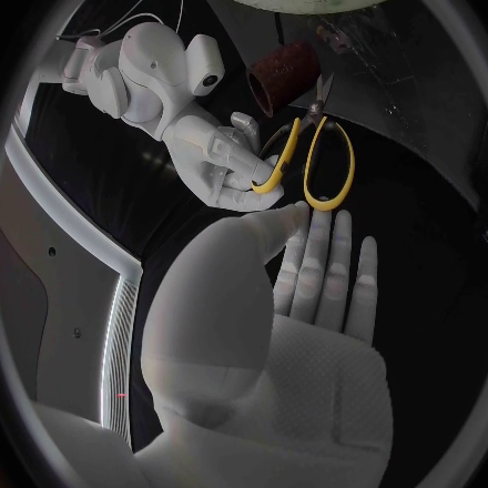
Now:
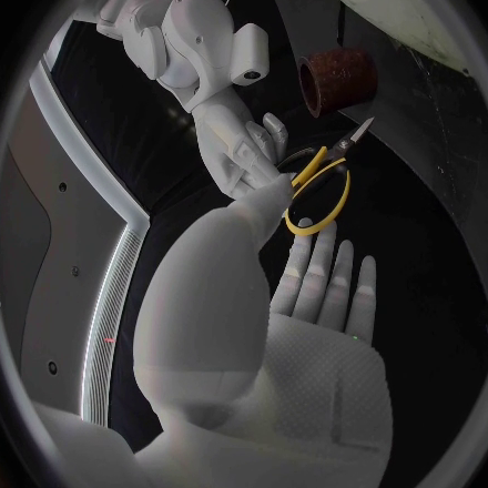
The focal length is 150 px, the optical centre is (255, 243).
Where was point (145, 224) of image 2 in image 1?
[138, 271]
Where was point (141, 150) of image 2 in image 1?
[122, 199]
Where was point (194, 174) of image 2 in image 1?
[177, 209]
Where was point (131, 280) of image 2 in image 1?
[133, 328]
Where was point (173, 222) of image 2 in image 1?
[164, 261]
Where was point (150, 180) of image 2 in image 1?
[135, 226]
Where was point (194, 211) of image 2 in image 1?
[183, 244]
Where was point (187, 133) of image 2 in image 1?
[165, 171]
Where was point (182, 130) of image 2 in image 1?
[159, 169]
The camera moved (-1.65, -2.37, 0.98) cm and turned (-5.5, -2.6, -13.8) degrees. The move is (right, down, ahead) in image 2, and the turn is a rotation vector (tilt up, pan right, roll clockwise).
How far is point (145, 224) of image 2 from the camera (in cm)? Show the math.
In image 1: (138, 271)
Lens distortion: too large to triangulate
Estimated depth ≈ 135.0 cm
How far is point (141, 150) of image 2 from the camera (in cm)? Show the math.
In image 1: (122, 199)
Lens distortion: too large to triangulate
Estimated depth ≈ 96.9 cm
